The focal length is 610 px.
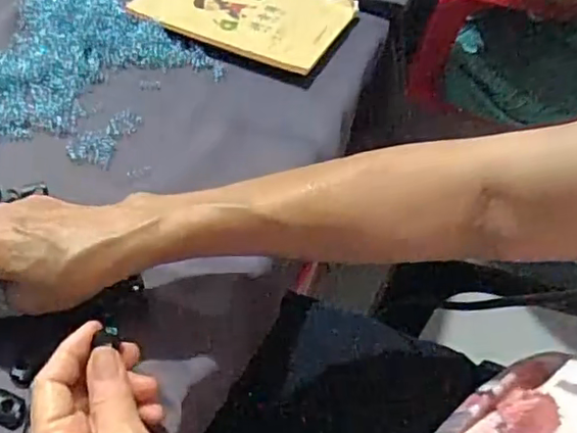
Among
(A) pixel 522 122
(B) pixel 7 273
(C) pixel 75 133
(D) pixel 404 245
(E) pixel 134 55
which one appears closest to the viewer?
(B) pixel 7 273

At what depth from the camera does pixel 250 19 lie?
622mm

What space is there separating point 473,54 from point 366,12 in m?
0.25

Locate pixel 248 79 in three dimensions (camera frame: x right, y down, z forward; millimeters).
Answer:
(-39, -130, 563)

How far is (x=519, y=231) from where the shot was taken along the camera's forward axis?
36.2 centimetres

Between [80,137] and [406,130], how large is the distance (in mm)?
541

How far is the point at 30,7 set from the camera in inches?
23.50

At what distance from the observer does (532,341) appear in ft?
2.23

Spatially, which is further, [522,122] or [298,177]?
[522,122]

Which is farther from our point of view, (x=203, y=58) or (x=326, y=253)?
(x=203, y=58)

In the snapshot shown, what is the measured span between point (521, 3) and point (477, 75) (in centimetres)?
11.0

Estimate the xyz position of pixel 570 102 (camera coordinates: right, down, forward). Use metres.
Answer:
(0.381, -0.160, 0.880)

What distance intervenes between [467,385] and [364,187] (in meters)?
0.23

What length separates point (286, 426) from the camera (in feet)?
1.66

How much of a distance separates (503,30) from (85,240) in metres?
0.68

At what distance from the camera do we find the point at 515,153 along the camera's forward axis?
359mm

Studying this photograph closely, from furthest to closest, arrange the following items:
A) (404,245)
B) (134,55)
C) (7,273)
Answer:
(134,55), (404,245), (7,273)

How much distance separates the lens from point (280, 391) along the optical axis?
1.671 feet

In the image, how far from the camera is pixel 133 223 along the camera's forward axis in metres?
0.34

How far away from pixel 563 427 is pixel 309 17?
45.2 centimetres

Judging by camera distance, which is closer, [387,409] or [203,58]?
[387,409]

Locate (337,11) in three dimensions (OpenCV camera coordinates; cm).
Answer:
(5.1, -22.0, 64.7)

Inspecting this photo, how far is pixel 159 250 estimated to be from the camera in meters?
0.34
